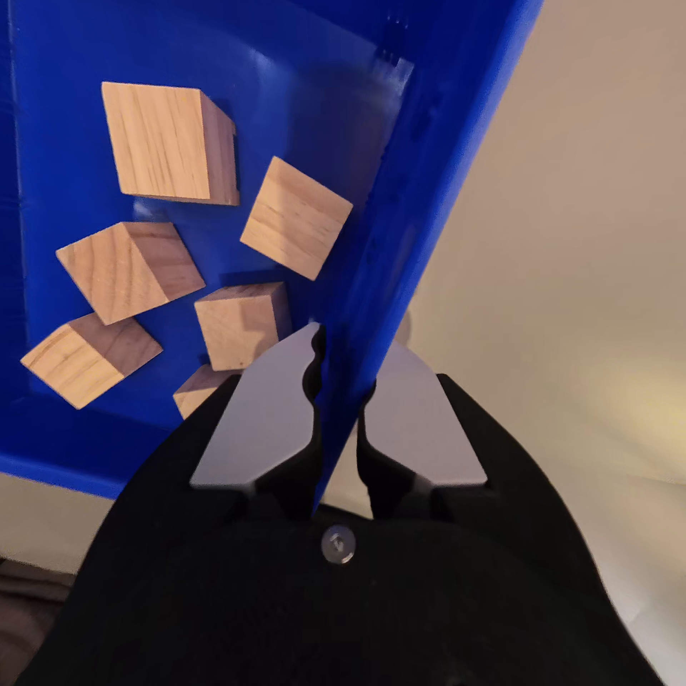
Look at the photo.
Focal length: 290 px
dist the largest at (x=167, y=144) to the blue plastic bin at (x=304, y=93) (meters)? Roughly is fine.
=> approx. 0.07 m
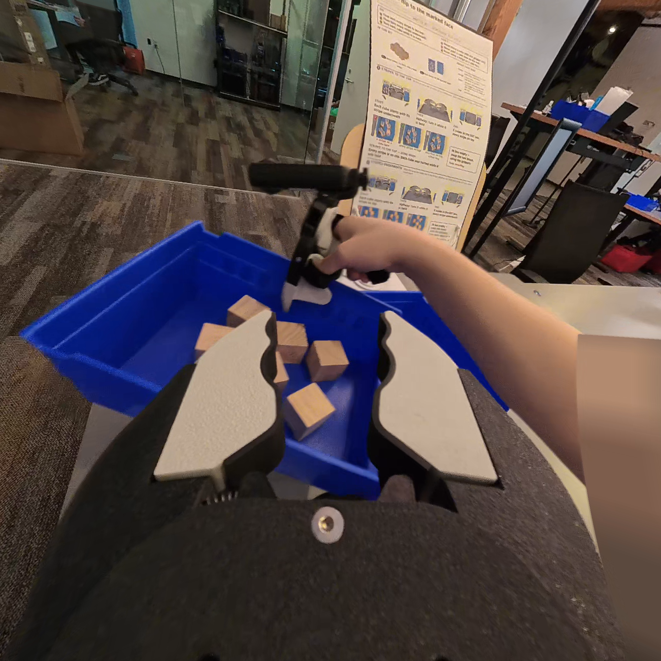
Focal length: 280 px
dist the bin at (x=118, y=322) to the surface at (x=530, y=172) (meters)? Roughly is fine.
=> approx. 1.25 m
